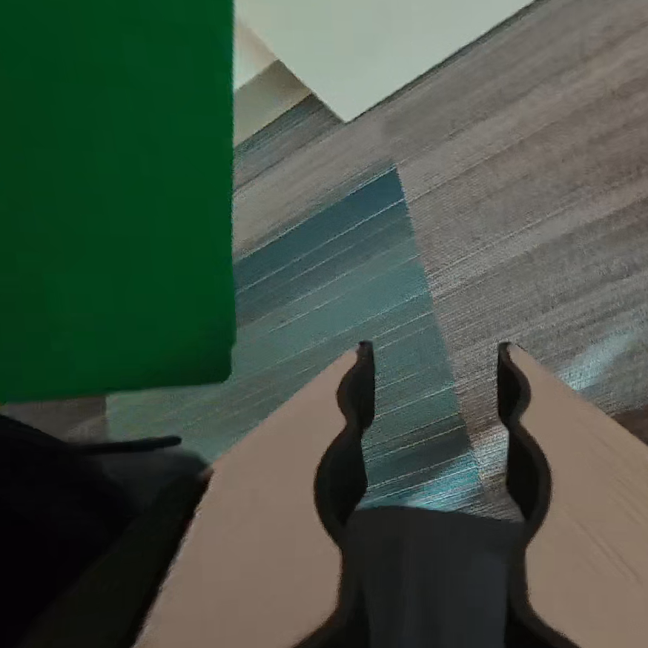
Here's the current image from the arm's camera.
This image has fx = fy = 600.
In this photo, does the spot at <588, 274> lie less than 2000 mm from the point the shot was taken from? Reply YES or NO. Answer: YES.
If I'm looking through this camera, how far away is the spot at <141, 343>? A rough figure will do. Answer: 13 cm.
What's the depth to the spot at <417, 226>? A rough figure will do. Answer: 117 cm.
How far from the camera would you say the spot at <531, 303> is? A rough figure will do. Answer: 98 cm.
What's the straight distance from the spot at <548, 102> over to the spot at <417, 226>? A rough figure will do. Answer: 31 cm.
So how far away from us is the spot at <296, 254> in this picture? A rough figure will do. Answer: 135 cm.
